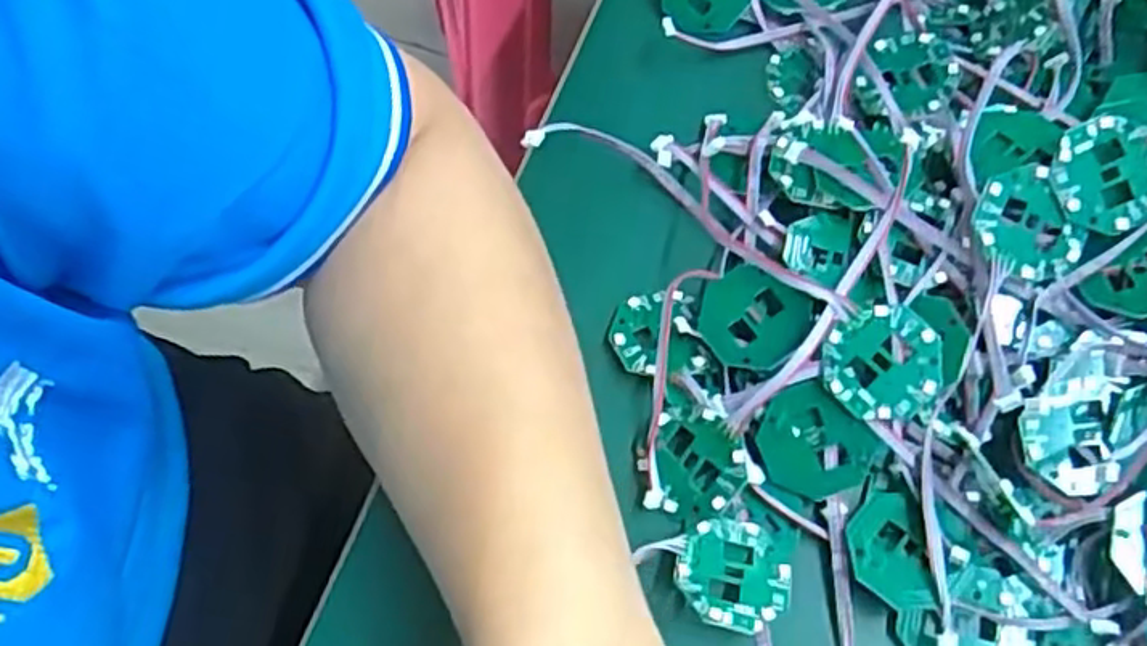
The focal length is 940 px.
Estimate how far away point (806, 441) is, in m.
0.29
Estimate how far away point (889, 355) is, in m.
0.28
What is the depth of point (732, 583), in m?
0.28
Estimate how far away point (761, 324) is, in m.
0.30
